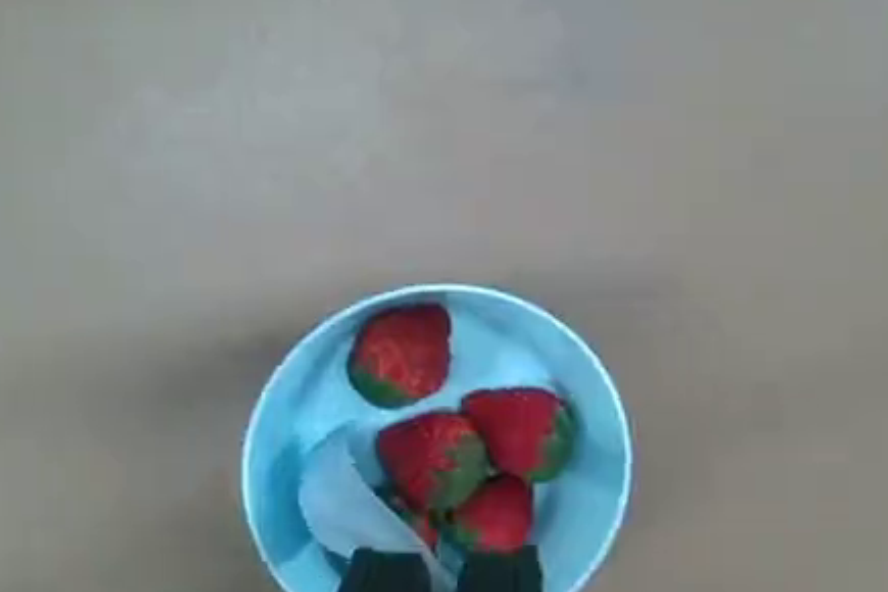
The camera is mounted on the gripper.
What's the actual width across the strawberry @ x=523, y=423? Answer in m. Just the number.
0.030
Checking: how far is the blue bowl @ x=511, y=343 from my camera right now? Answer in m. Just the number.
0.273
